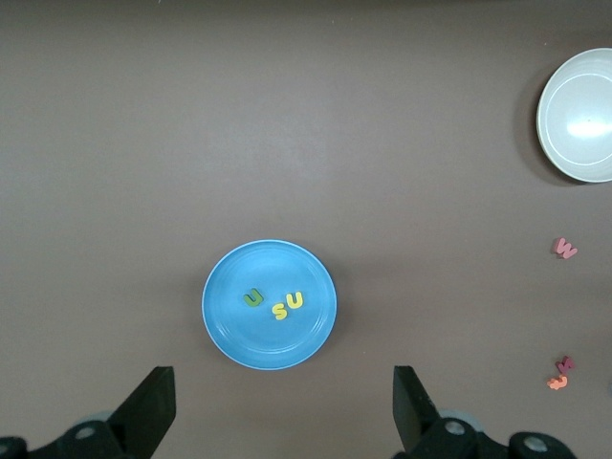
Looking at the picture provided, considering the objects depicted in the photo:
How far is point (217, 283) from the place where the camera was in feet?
1.802

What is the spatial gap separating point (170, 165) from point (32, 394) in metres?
0.407

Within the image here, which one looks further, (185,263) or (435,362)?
(435,362)

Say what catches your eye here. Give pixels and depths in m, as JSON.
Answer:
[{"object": "cream-white plate", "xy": [555, 143], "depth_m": 0.572}, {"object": "blue plate", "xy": [270, 347], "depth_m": 0.573}]

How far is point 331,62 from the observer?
21.26 inches

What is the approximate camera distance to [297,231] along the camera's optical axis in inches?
22.13

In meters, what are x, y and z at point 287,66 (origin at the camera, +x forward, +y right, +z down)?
(0.536, -0.031, -0.243)

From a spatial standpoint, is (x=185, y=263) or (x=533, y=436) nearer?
(x=533, y=436)

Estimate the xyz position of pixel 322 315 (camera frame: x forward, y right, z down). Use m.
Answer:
(0.567, 0.021, 0.124)

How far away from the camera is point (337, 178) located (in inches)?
21.96

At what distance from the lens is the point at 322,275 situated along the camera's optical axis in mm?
555

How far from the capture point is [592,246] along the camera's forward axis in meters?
0.596

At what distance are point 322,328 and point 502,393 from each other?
328mm

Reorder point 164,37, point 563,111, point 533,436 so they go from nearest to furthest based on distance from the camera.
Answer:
point 533,436 → point 164,37 → point 563,111

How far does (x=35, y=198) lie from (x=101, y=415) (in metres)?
0.343

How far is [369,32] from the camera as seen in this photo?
53.9cm

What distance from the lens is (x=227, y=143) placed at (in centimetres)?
54.1

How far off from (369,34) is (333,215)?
10.64 inches
